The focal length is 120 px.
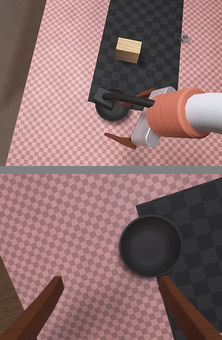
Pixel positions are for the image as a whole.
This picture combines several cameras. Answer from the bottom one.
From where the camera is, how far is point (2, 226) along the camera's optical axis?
0.741ft

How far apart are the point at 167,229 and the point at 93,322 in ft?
0.72

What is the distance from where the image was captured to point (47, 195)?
0.22 meters

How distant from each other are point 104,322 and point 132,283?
0.09m

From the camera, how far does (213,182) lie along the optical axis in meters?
0.20

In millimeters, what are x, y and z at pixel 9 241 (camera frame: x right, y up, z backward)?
(-199, 31, -227)

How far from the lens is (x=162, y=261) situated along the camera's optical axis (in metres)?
0.20

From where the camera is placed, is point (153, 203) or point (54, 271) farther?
point (54, 271)

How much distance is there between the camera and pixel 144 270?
20.0cm

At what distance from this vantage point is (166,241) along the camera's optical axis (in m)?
0.20

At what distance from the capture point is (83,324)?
22.8cm

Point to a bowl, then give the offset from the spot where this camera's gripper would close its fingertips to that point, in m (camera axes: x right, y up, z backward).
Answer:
[151, 246], offset (0.071, 0.040, -0.114)

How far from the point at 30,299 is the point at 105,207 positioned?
233mm

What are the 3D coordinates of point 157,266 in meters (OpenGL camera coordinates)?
(0.080, -0.017, -0.202)

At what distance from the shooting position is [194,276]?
20.7 centimetres

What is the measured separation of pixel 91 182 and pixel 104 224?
0.262 feet
